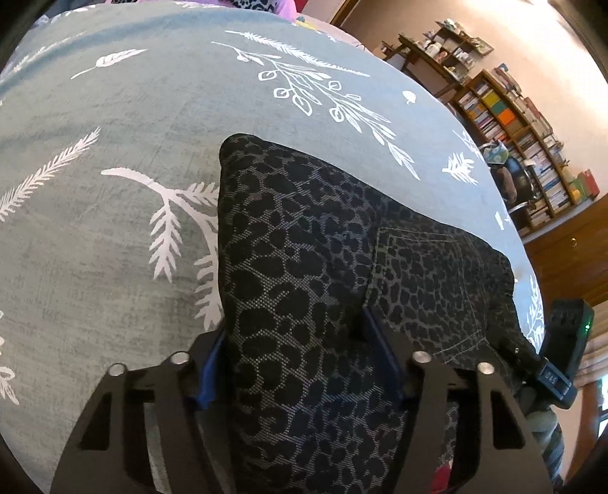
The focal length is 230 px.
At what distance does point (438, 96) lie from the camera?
181.7cm

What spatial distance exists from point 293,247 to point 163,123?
15.4 cm

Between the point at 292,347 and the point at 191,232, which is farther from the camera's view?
the point at 191,232

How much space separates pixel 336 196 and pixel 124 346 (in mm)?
141

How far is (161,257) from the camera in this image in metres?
0.11

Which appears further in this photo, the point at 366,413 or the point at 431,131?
the point at 431,131

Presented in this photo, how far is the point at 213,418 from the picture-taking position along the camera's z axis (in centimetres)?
8.4

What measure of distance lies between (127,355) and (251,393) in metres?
0.07

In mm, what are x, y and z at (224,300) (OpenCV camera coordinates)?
(-32, 20, 91)

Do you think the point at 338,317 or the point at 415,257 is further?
the point at 415,257

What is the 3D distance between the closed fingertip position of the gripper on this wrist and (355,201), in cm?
7.4

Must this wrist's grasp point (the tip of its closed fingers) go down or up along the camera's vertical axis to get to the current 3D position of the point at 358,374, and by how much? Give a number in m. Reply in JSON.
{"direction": "down", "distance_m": 0.023}

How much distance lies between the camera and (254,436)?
0.216 ft

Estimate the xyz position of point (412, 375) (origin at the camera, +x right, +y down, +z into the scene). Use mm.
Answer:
(39, 43, 67)

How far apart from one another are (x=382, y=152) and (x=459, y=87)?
8.849 feet

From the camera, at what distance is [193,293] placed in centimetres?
11.4

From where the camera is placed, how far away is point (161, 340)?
97 mm

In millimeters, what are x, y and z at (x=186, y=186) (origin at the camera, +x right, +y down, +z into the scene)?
(-75, -42, 135)

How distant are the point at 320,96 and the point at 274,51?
14.7cm

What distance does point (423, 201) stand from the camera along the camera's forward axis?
27.4 centimetres

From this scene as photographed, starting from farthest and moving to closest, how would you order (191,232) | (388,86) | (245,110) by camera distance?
(388,86) → (245,110) → (191,232)

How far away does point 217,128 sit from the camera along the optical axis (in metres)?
0.17

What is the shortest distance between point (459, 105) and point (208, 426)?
2937 millimetres

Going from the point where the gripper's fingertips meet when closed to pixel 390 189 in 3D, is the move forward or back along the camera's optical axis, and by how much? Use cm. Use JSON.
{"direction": "forward", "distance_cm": 11.3}

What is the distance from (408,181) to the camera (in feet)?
0.91

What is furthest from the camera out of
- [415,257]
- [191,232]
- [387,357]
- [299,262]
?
[415,257]

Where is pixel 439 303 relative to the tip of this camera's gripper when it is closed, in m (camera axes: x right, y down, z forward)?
(0.098, 0.002, 0.011)
